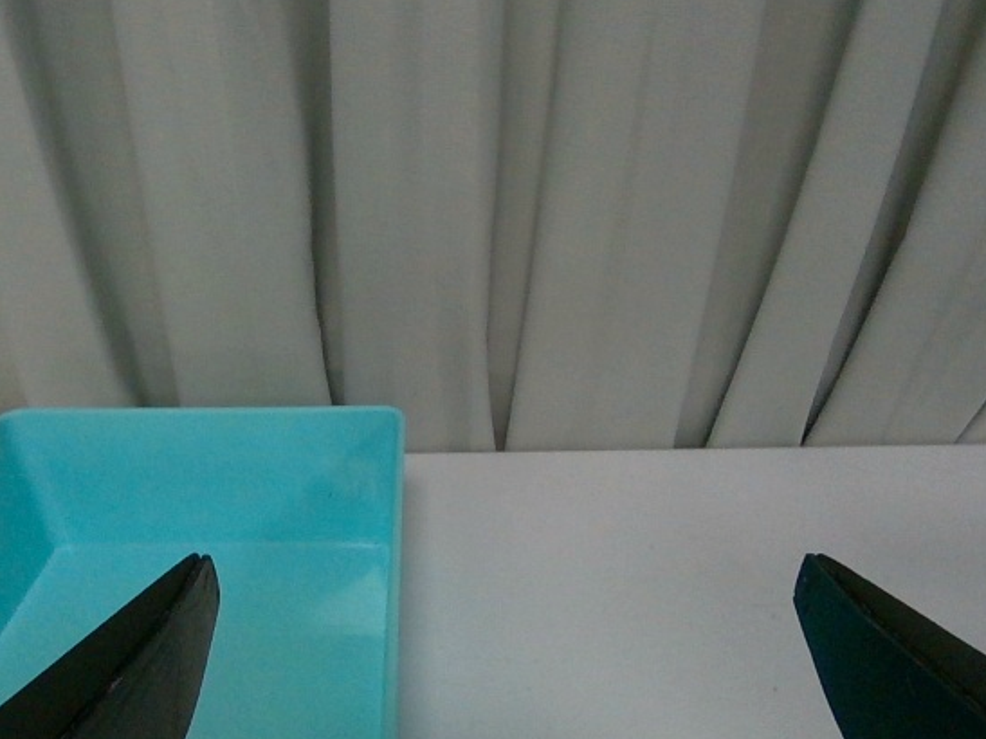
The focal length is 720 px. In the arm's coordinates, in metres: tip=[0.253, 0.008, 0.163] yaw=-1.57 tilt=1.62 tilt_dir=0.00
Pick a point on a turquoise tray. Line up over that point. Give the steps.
Turquoise tray: pixel (395, 509)
Where the gripper would land: below the image
Gap right in the image ≈ -0.021 m
Gap up in the image ≈ 0.210 m
Image right, in the arm's axes = (cos(yaw), sin(yaw)) = (cos(-1.57), sin(-1.57)) = (0.001, -1.000)
Image up, in the arm's axes = (-sin(yaw), cos(yaw)) = (1.000, 0.001)
Move = gap right * image right + gap up * image up = -0.021 * (0.001, -1.000) + 0.210 * (1.000, 0.001) = (0.210, 0.021) m
Target = tip + move = (0.253, 0.008) + (0.210, 0.021) = (0.463, 0.029) m
Distance to move = sqrt(0.210^2 + 0.021^2) = 0.211 m
Lined up already (within 0.02 m)? 0.211 >= 0.02, so no
